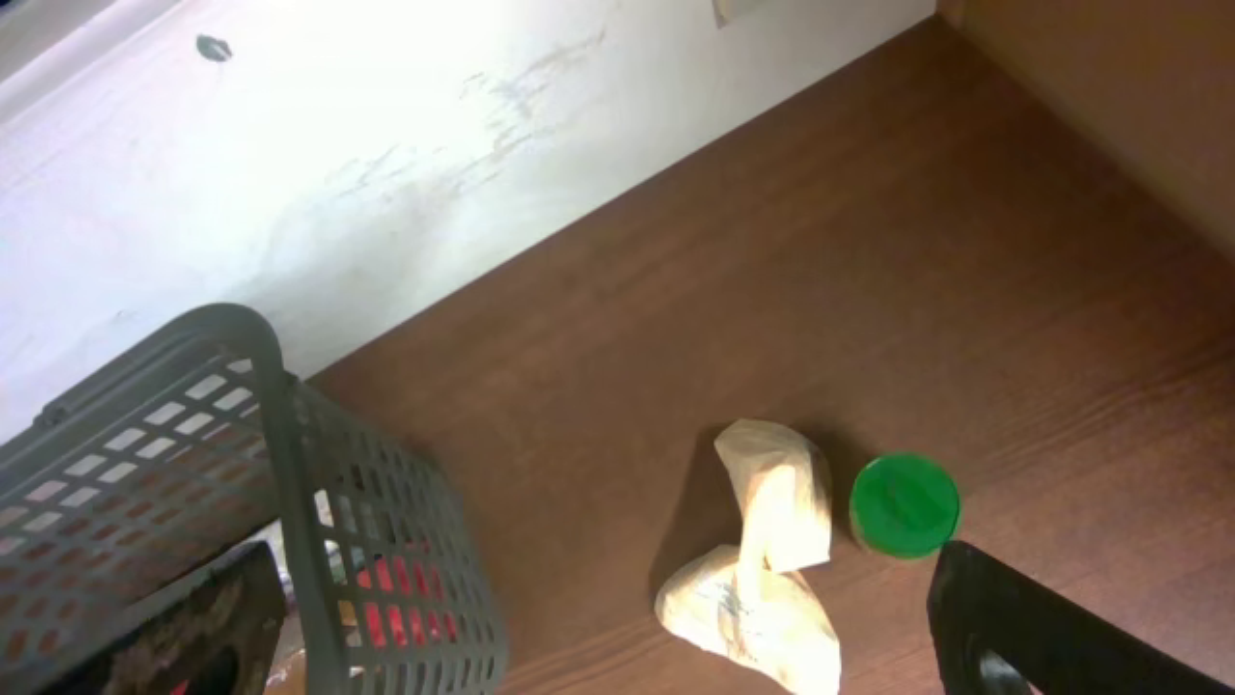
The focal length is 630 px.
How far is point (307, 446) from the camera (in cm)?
37.0
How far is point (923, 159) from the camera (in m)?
0.59
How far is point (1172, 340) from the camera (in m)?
0.47
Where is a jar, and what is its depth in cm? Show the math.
Position in the image: (904, 506)
Edge pixels: (904, 452), (904, 558)
Size in pixels = 558 - 452 = 106 px
True size ~ 6.8 cm
Depth = focal length * true size / size in pixels = 630 * 6.8 / 106 = 40.4 cm
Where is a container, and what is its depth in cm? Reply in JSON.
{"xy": [367, 502], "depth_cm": 40.8}
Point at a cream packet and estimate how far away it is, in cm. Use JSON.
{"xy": [755, 556], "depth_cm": 43.7}
